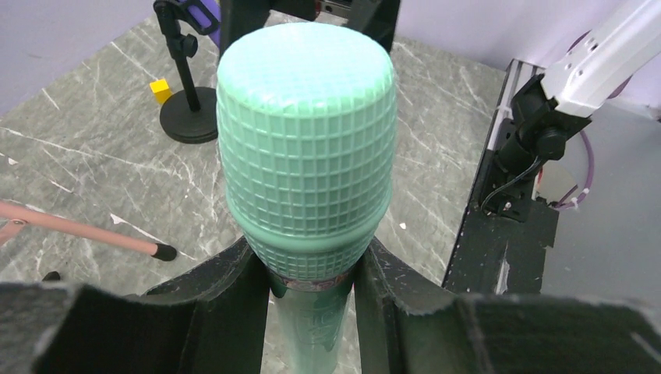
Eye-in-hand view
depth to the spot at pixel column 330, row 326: 0.138 metres
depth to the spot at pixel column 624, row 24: 0.327 metres
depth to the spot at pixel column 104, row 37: 0.625 metres
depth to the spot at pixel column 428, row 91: 0.622 metres
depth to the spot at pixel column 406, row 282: 0.082 metres
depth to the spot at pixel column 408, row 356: 0.056 metres
